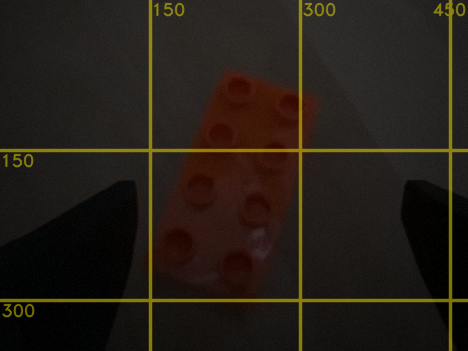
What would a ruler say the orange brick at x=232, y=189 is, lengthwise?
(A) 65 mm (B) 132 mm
A

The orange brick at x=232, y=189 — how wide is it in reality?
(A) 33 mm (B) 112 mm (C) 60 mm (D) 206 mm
A

